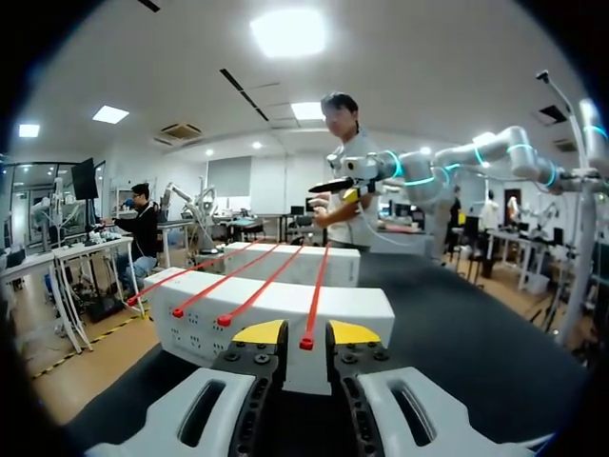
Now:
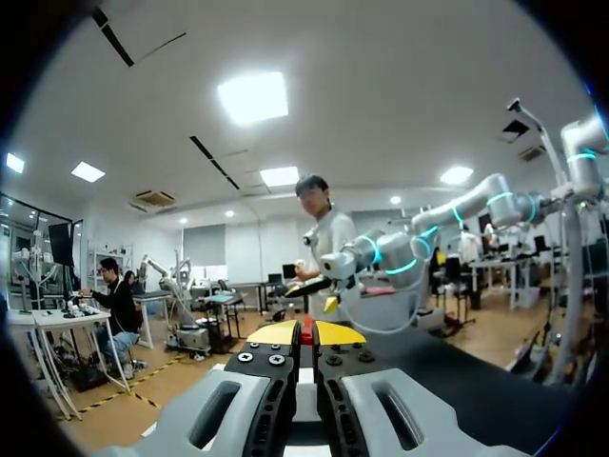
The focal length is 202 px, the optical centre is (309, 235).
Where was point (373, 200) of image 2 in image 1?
[403, 146]
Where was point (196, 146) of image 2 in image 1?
[226, 78]
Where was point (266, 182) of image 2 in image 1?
[297, 115]
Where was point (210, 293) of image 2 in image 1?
[232, 220]
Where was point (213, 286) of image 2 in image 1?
[235, 215]
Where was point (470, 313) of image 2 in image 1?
[480, 279]
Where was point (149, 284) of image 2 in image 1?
[172, 212]
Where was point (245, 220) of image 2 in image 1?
[272, 152]
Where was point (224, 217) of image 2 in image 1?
[250, 149]
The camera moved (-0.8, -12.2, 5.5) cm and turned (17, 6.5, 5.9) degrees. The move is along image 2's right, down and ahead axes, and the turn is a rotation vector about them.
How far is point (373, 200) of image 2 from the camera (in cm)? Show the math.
In image 1: (403, 146)
Lens distortion: too large to triangulate
Estimated depth ≈ 457.5 cm
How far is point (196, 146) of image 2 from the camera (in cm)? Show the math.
In image 1: (226, 78)
Lens distortion: too large to triangulate
Estimated depth ≈ 204.7 cm
